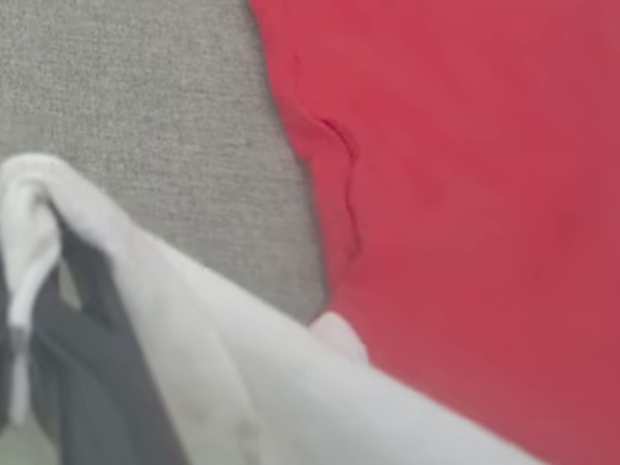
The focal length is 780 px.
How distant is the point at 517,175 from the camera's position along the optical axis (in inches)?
9.26

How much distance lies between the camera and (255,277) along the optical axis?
0.180 m

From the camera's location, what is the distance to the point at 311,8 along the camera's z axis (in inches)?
10.05

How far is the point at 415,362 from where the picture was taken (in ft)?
0.603

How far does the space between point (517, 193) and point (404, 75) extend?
0.047m

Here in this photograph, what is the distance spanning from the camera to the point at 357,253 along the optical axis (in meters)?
0.195

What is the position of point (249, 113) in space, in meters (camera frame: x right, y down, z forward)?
(-0.016, -0.032, 0.214)

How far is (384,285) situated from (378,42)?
9.4 cm

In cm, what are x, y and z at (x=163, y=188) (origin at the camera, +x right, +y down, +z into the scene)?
(-3.4, -1.0, 18.6)

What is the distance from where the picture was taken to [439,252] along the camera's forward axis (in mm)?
206

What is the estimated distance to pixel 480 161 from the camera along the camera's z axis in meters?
0.233

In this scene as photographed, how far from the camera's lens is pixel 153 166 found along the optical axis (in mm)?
190

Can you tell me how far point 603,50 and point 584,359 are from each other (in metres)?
0.135

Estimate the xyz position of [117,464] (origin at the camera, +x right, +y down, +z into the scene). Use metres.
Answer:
(-0.016, 0.020, 0.067)

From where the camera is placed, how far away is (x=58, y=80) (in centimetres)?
19.7
